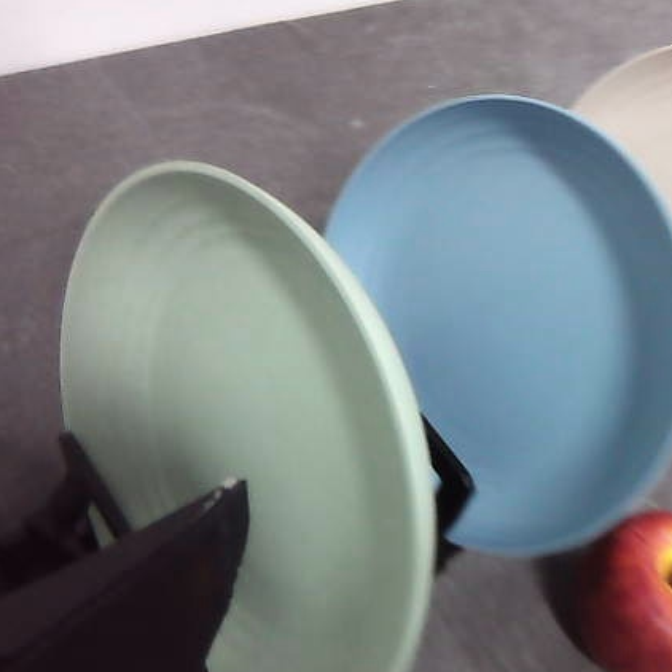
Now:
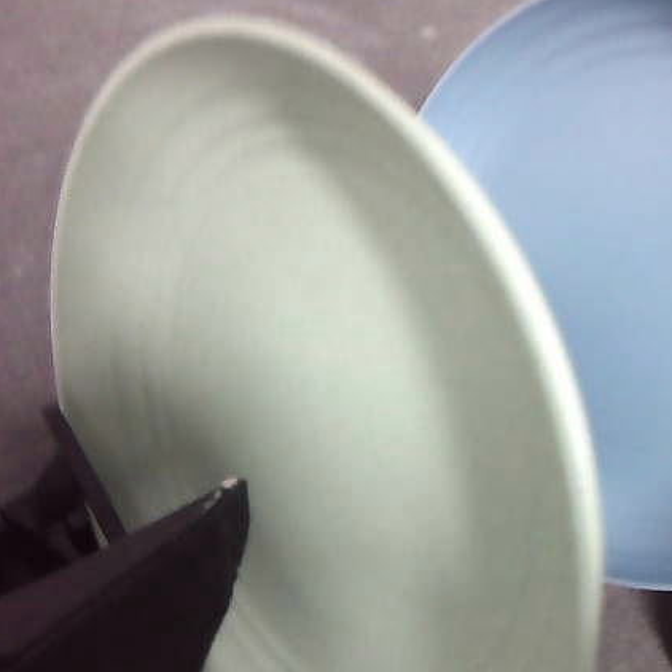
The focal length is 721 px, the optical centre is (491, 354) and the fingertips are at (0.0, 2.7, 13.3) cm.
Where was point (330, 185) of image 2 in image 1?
[264, 265]
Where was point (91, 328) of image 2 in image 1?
[92, 375]
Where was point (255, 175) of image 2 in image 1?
[211, 258]
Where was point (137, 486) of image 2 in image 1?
[133, 497]
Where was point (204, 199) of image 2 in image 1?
[174, 276]
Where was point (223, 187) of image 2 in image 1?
[188, 266]
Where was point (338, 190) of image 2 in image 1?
[269, 268]
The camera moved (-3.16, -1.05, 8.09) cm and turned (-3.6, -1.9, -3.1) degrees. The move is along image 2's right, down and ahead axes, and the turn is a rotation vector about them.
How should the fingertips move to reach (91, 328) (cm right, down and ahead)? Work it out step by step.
Same point in image 1: (92, 375)
Lens distortion: small
Without the rotation = (92, 375) rotated by (3.6, 1.9, 3.1) degrees = (123, 309)
Parallax in x = 123 − 91 = 32 px
Pixels from centre = 123 − 491 = -368 px
Depth = (focal length × move right − pixels from centre × move ahead) ÷ parallax = (721 × (-3.16) − (-368) × 8.09) ÷ 32 = (-2278.36 − (-2977.12)) ÷ 32 = 698.76 ÷ 32 = 21.8 cm
Right of the camera = (x − centre x) × depth ÷ focal length = (91 − 491) × 21.8 ÷ 721 = -12.1 cm
Down from the camera = (y − centre y) × depth ÷ focal length = (328 − 354) × 21.8 ÷ 721 = -0.8 cm
Offset = (right, down, depth) − fingertips = (-12.1, -0.8, 21.8) − (0.0, 2.7, 13.3) = (-12.1, -3.5, 8.5) cm
Between the fingers? no
